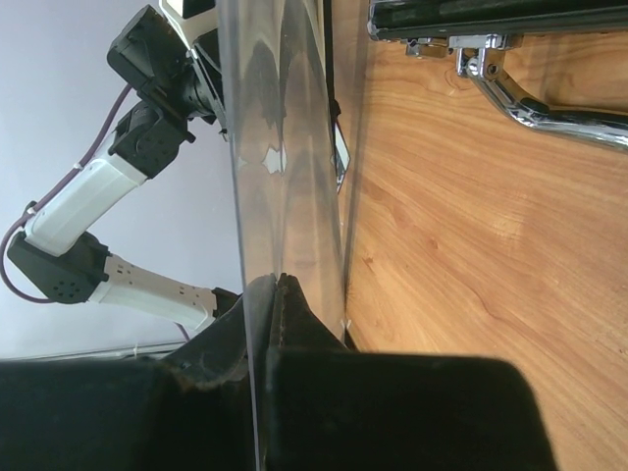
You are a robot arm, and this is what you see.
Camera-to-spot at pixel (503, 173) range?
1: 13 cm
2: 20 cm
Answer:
2
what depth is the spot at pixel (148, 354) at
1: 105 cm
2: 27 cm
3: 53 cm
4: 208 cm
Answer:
1
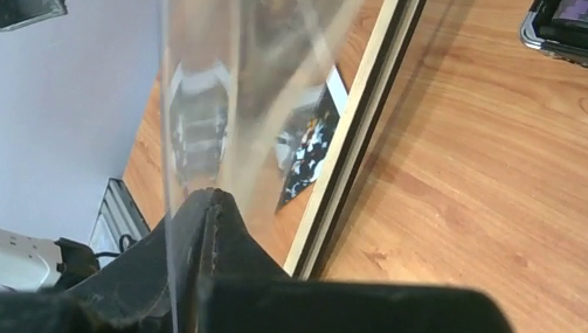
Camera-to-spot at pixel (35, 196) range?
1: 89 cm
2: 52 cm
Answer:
1
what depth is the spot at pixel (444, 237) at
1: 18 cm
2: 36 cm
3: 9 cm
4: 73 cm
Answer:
2
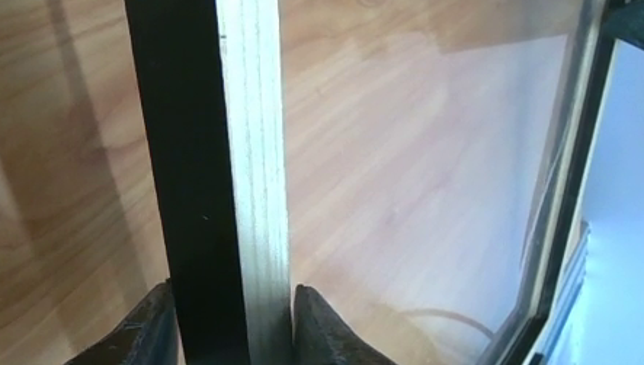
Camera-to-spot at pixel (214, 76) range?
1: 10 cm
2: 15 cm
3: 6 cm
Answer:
1
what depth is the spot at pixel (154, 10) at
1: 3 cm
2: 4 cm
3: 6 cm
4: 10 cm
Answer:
4
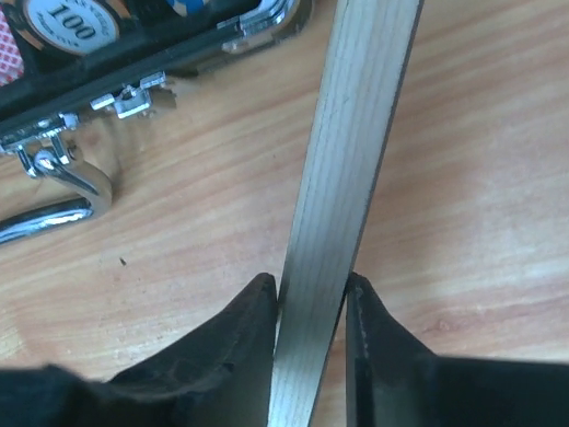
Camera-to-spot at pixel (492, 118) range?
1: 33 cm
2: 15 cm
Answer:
2
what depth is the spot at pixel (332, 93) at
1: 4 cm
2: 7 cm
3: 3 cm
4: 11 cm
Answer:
4
